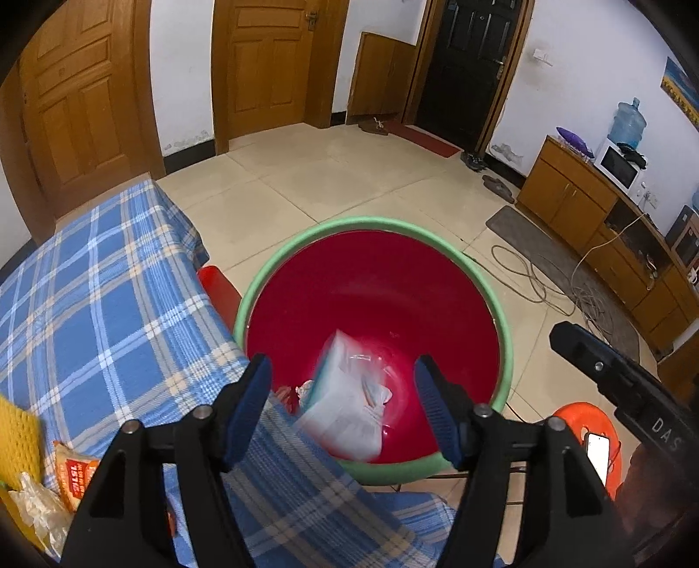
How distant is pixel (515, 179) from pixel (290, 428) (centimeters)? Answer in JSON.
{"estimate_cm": 245.9}
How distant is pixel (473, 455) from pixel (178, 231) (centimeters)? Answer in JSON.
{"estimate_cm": 39.1}
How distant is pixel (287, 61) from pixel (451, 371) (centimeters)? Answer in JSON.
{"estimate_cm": 217.5}
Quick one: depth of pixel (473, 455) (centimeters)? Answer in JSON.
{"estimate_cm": 5.8}
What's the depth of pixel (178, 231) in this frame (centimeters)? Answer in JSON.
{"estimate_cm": 31.3}
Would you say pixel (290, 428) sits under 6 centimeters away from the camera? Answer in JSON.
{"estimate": false}
